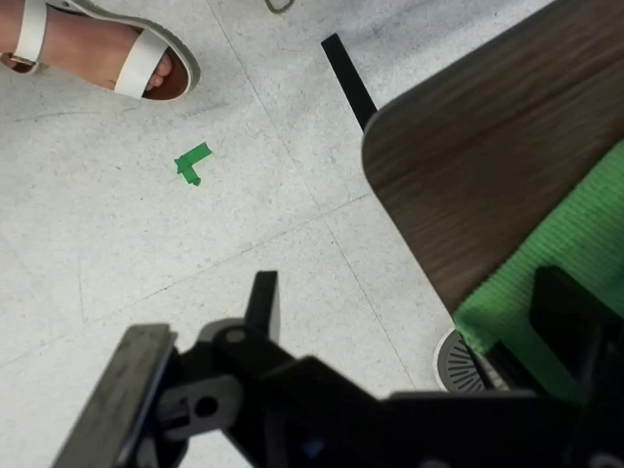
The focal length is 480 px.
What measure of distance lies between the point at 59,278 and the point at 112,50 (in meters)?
0.64

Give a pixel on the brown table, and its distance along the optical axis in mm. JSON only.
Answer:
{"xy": [471, 162], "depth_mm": 146}

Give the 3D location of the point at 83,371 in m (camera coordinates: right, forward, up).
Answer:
(-0.530, 1.134, -0.320)

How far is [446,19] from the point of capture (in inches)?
29.10

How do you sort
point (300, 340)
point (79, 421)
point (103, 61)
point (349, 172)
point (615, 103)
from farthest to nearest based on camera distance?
1. point (300, 340)
2. point (349, 172)
3. point (103, 61)
4. point (615, 103)
5. point (79, 421)

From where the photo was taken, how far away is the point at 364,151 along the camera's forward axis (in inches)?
5.86

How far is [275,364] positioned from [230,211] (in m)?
0.88

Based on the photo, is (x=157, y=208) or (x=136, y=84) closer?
(x=136, y=84)

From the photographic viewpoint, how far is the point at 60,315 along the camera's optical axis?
1.08 m

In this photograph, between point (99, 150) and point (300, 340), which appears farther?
point (300, 340)

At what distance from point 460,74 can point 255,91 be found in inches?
30.07

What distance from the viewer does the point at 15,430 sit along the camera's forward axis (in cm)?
121.0

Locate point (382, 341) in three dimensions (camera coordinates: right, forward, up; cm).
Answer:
(15.2, 102.4, -23.1)

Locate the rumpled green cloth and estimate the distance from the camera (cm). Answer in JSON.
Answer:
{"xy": [621, 241], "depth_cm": 14.1}

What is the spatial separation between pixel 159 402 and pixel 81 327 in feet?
3.67

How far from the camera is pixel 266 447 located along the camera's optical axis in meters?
0.10

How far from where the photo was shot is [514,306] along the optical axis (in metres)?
0.15

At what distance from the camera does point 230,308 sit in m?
1.04

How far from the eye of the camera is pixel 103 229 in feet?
3.28
